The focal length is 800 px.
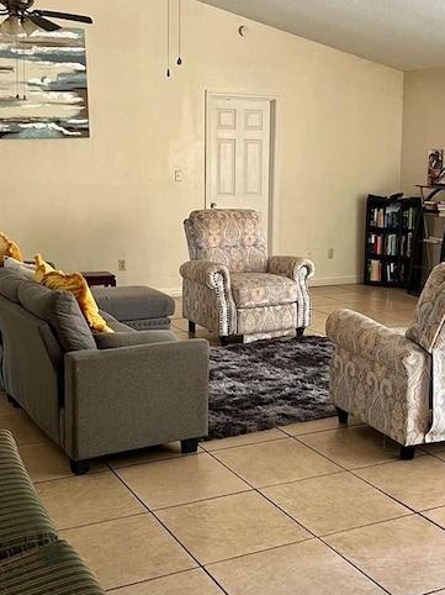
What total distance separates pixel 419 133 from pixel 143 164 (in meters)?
3.29

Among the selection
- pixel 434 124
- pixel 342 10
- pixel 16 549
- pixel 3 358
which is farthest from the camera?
pixel 434 124

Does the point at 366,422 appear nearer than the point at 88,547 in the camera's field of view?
No

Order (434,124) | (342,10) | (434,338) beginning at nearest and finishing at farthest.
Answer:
(434,338)
(342,10)
(434,124)

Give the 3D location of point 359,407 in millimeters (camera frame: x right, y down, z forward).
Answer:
(743, 594, 4358)

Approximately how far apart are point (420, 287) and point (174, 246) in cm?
285

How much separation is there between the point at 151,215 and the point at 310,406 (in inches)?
151

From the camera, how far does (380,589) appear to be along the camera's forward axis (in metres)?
2.95

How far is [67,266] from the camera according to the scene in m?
7.91

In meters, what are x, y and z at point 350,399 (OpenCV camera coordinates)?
(0.71, 0.56, 4.43)

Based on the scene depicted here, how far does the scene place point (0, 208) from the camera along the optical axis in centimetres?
755

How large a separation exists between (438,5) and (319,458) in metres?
4.21

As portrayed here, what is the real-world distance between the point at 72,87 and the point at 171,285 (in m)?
2.27

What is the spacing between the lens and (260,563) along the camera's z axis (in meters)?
3.13

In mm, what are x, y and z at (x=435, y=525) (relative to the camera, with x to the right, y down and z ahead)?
(906, 962, 3436)

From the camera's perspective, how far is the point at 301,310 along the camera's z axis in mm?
6607

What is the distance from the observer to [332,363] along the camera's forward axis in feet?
15.2

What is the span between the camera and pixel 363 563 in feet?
10.3

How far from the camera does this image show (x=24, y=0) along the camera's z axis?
17.5 ft

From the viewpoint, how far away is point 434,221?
9018 millimetres

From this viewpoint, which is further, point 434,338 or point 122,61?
point 122,61

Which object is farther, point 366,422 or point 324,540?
point 366,422

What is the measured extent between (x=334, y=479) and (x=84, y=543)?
49.9 inches
